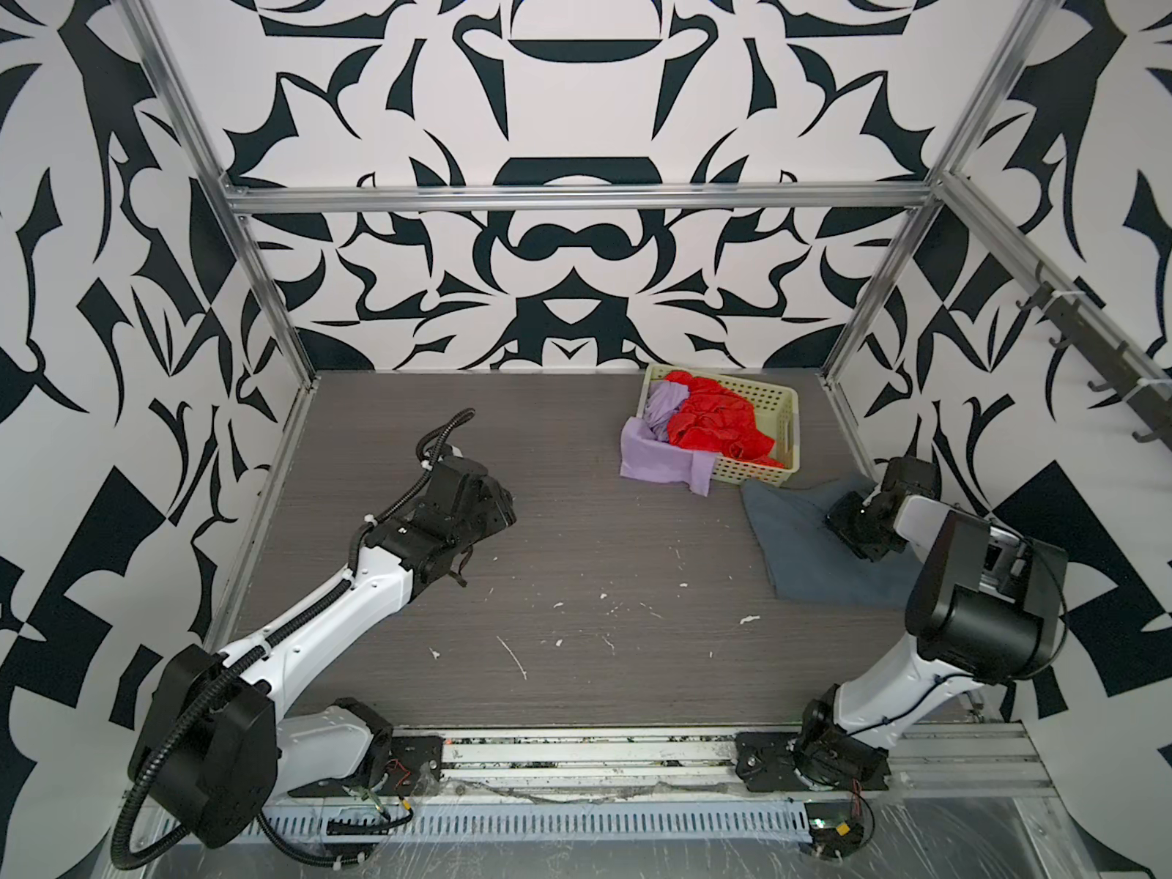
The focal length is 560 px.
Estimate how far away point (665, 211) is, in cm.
99.6
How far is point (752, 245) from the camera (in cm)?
104.6
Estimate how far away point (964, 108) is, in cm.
85.9
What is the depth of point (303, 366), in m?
1.230
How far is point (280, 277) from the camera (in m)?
1.084
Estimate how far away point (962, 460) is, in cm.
89.3
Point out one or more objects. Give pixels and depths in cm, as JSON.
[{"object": "red t shirt", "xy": [716, 418], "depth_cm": 102.4}]
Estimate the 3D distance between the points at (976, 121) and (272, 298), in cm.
124.4
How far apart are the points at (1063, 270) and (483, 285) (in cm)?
89.6
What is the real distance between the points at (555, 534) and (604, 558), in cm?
9.5
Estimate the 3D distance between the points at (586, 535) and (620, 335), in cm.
47.2
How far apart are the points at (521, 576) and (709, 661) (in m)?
0.322
